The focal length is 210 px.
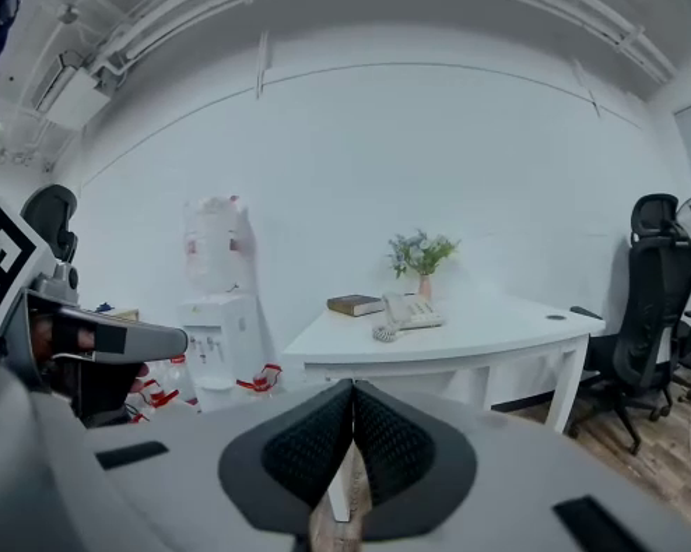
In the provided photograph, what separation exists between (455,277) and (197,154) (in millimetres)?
1720

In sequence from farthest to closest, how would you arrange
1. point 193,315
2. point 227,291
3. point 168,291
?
point 168,291, point 227,291, point 193,315

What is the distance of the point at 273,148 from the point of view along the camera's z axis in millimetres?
1063

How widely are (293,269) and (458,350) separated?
867mm

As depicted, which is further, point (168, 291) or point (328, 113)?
point (168, 291)

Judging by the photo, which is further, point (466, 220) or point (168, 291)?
point (168, 291)

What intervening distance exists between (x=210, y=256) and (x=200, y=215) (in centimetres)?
19.3

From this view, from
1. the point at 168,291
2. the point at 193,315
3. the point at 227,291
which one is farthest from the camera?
the point at 168,291

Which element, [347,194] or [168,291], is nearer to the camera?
[347,194]

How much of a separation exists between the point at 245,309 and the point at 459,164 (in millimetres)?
1321

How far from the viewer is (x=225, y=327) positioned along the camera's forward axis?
0.832 meters

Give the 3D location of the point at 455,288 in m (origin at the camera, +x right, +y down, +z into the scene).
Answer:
(0.550, 0.061, 0.986)

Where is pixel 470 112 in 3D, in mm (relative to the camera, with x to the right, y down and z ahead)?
(700, -936, 919)

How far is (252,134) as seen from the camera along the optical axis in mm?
1074

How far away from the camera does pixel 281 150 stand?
1.058 metres

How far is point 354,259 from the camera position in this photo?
41.01 inches

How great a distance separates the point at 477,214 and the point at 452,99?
699 millimetres

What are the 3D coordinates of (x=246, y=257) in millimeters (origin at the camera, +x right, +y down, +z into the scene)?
(-536, -101, 1095)

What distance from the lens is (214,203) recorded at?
900 millimetres

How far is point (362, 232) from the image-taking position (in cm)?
103.0

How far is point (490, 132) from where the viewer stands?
91.3 centimetres

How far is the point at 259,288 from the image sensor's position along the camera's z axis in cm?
111.0

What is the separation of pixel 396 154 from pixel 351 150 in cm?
23.2
